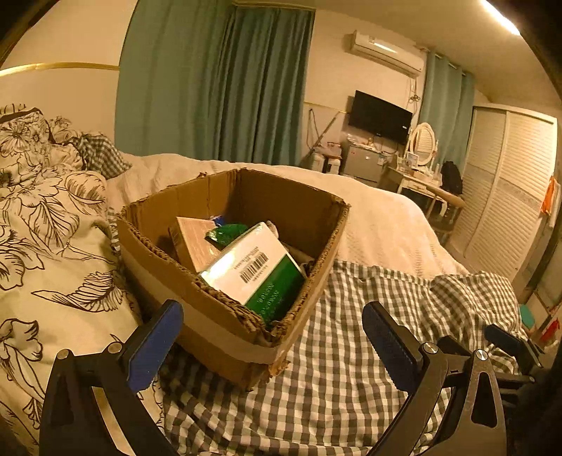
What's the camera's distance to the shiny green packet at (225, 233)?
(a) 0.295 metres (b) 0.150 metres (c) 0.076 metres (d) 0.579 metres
a
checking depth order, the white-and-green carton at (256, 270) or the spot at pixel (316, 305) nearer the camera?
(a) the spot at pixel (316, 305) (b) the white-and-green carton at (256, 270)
b
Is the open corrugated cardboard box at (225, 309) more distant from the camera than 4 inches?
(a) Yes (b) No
a
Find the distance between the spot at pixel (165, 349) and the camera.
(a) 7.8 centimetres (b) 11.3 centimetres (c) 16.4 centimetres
a
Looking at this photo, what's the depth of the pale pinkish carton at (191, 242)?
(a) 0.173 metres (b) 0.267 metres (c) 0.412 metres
b
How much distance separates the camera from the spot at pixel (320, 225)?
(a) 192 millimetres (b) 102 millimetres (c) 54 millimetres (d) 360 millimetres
d
